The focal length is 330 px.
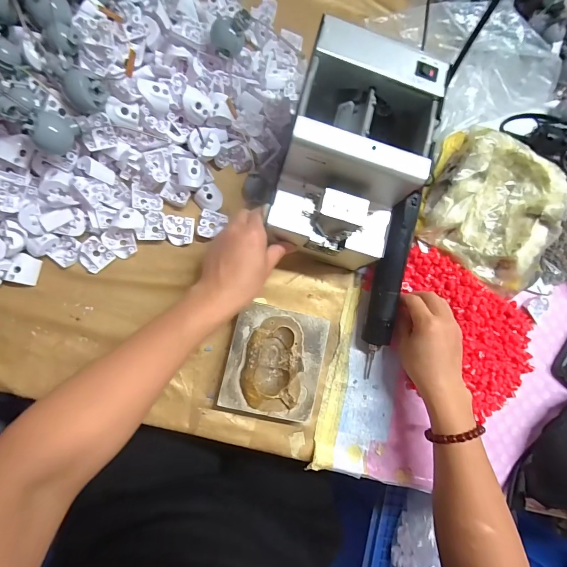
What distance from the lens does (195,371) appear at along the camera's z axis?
0.37 metres

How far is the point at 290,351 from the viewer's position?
0.36 meters

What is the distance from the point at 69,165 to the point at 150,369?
0.25 meters

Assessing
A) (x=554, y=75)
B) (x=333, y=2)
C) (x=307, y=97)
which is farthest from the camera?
(x=333, y=2)

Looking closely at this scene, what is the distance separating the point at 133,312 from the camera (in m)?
0.38

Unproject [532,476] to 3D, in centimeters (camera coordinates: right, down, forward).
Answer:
(29.9, 23.2, 39.8)

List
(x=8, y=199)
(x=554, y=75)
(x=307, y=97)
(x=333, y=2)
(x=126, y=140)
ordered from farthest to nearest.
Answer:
(x=333, y=2) > (x=554, y=75) > (x=126, y=140) > (x=8, y=199) > (x=307, y=97)

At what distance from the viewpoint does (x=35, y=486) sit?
20.5 centimetres

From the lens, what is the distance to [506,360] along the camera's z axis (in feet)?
1.40

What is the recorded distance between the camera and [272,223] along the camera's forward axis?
1.103 ft

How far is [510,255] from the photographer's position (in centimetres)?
42.0

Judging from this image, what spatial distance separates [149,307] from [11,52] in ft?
0.87

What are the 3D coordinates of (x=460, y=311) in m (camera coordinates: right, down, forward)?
(0.226, 0.037, 0.427)

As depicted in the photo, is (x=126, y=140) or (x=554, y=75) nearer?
(x=126, y=140)

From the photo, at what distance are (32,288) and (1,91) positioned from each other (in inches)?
7.40

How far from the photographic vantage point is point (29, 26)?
315mm

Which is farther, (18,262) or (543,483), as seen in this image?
(543,483)

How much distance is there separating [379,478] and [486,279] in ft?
0.93

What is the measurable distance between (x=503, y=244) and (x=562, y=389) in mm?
215

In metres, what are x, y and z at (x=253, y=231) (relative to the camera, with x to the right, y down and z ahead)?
(-0.029, -0.049, 0.317)

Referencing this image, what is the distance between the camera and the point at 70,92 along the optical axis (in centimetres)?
31.4

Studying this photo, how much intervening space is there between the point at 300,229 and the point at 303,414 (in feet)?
0.65
